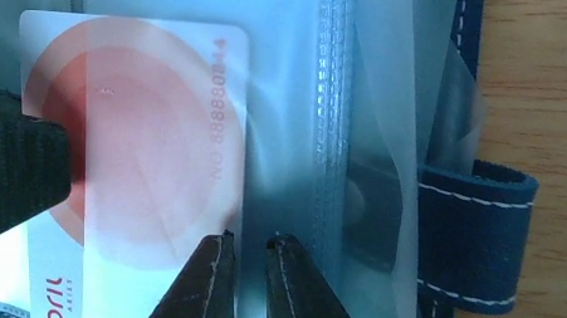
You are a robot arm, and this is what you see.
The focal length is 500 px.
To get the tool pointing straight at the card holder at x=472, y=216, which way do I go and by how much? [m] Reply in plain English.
Move the gripper 0.034 metres to the right and 0.021 metres up.
